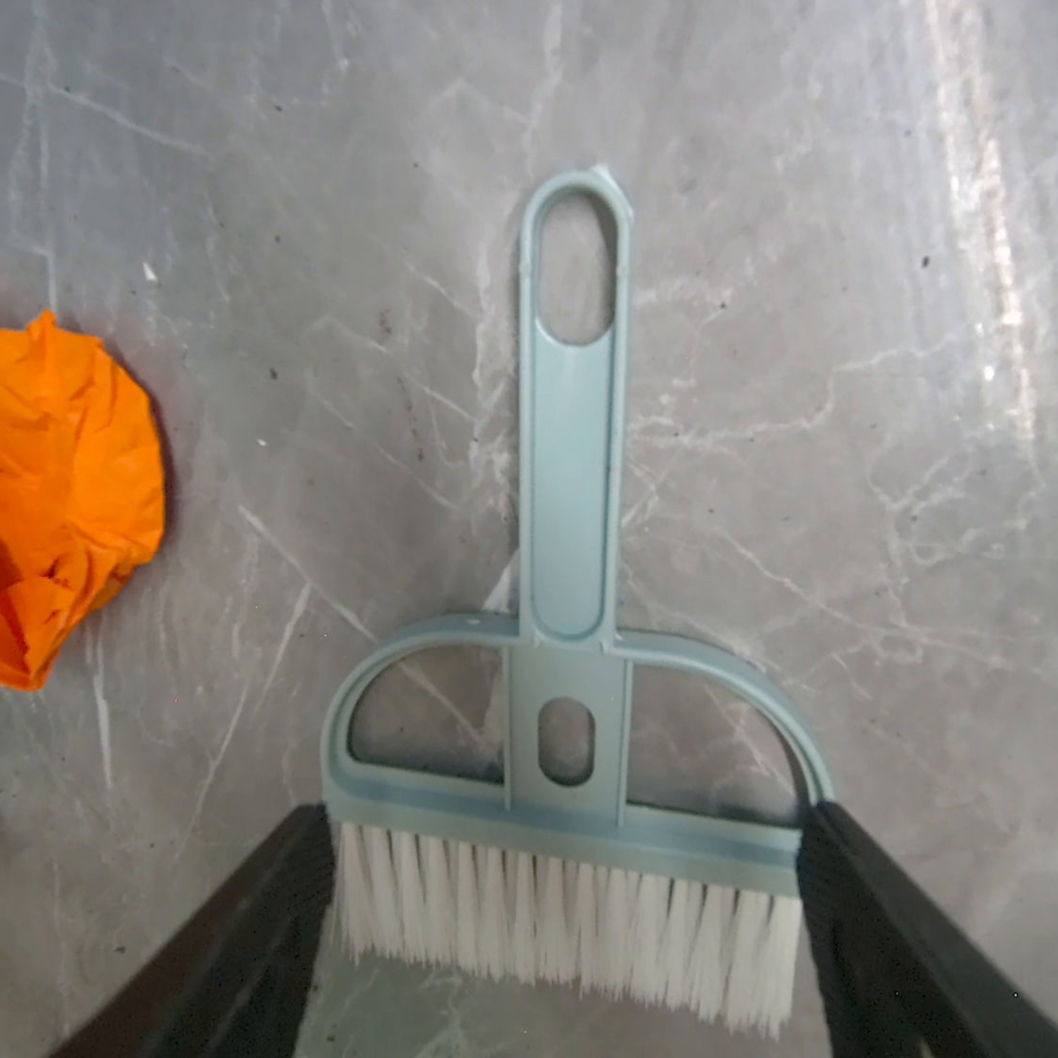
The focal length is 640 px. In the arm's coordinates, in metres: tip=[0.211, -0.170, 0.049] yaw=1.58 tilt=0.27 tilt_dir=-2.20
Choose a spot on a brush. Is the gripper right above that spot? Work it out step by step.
Brush: pixel (566, 473)
Spot straight below the gripper: (599, 695)
Gap right in the picture ≈ -0.008 m
Gap up in the picture ≈ 0.041 m
Picture right, in the arm's axes = (cos(yaw), sin(yaw)) = (cos(1.58), sin(1.58)) = (-0.009, 1.000)
Picture up, in the arm's axes = (-sin(yaw), cos(yaw)) = (-1.000, -0.009)
Move = gap right · picture right + gap up · picture up = -0.008 · (-0.009, 1.000) + 0.041 · (-1.000, -0.009) = (-0.041, -0.008) m
New position = tip + move = (0.211, -0.170) + (-0.041, -0.008) = (0.170, -0.178) m
Distance to move = √((-0.041)² + (-0.008)²) = 0.042 m
Lined up (within 0.02 m)? 0.042 ≥ 0.02, so no
